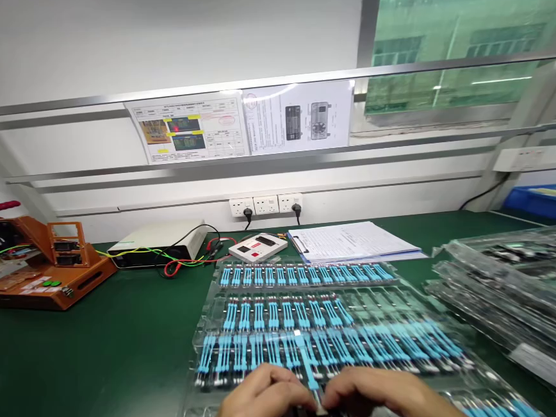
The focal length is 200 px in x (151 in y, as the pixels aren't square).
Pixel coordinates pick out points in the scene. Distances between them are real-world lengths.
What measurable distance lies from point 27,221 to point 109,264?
0.747 ft

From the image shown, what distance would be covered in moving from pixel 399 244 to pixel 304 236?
263 millimetres

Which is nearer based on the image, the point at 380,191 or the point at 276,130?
the point at 276,130

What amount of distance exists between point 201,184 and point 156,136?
240mm

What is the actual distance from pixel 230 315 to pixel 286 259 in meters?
0.22

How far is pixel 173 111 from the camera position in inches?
20.33

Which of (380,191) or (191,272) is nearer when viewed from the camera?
(191,272)

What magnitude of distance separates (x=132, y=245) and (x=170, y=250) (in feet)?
0.39

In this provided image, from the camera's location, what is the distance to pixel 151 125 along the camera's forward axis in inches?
20.57

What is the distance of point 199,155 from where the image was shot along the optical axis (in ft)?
1.89

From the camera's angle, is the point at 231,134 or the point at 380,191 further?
the point at 380,191

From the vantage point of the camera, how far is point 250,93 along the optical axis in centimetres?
52.8

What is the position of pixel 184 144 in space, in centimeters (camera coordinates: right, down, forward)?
(-26.9, -24.1, 55.9)

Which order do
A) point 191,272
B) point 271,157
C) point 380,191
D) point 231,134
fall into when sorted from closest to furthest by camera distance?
point 191,272
point 231,134
point 271,157
point 380,191

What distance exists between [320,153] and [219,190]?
0.39m

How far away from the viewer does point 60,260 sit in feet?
1.41

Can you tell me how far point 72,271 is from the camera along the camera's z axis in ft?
1.38

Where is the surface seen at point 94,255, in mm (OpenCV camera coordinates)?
(-471, 160, 446)

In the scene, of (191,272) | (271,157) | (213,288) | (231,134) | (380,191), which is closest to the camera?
(213,288)

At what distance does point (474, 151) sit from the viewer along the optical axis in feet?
2.56

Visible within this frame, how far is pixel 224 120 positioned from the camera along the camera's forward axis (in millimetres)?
540

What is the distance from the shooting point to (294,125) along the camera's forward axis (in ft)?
1.90

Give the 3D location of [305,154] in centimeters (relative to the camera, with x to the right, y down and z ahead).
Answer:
(8.5, -23.4, 69.9)
